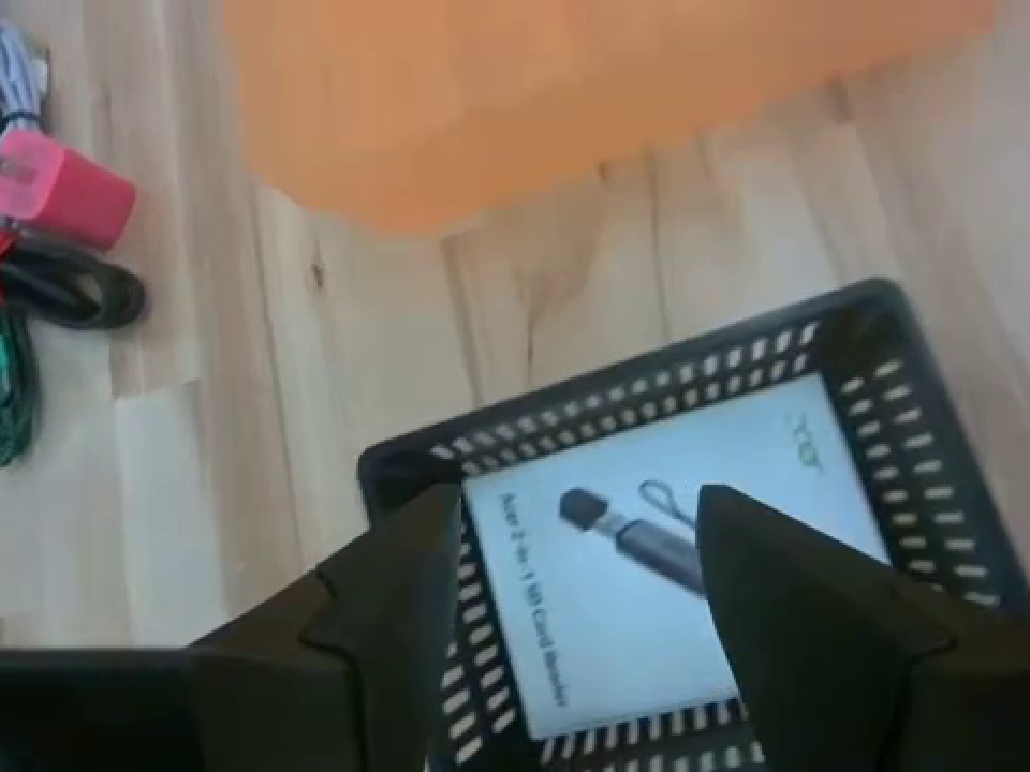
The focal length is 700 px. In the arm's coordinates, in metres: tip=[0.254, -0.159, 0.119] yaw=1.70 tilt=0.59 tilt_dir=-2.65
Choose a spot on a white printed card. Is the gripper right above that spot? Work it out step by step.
White printed card: pixel (661, 569)
Where the gripper would land: (634, 517)
Gap right in the image: about 0.008 m
Gap up in the image: about -0.015 m
Image right, in the arm's axes = (cos(yaw), sin(yaw)) = (cos(1.70), sin(1.70)) = (-0.129, 0.992)
Image up, in the arm's axes = (-sin(yaw), cos(yaw)) = (-0.992, -0.129)
Move = gap right * image right + gap up * image up = 0.008 * (-0.129, 0.992) + (-0.015) * (-0.992, -0.129) = (0.014, 0.010) m
Target = tip + move = (0.254, -0.159) + (0.014, 0.010) = (0.268, -0.149) m
Length of the move = sqrt(0.014^2 + 0.010^2) = 0.017 m
Lined up (within 0.02 m)? 0.017 < 0.02, so yes
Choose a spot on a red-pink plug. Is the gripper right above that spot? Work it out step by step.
Red-pink plug: pixel (59, 194)
Where the gripper would land: (634, 517)
Gap right in the image: about -0.219 m
Gap up in the image: about 0.125 m
Image right, in the arm's axes = (cos(yaw), sin(yaw)) = (cos(1.70), sin(1.70)) = (-0.129, 0.992)
Image up, in the arm's axes = (-sin(yaw), cos(yaw)) = (-0.992, -0.129)
Move = gap right * image right + gap up * image up = -0.219 * (-0.129, 0.992) + 0.125 * (-0.992, -0.129) = (-0.096, -0.233) m
Target = tip + move = (0.254, -0.159) + (-0.096, -0.233) = (0.158, -0.392) m
Length of the move = sqrt((-0.096)^2 + (-0.233)^2) = 0.252 m
Lined up (within 0.02 m)? 0.252 >= 0.02, so no
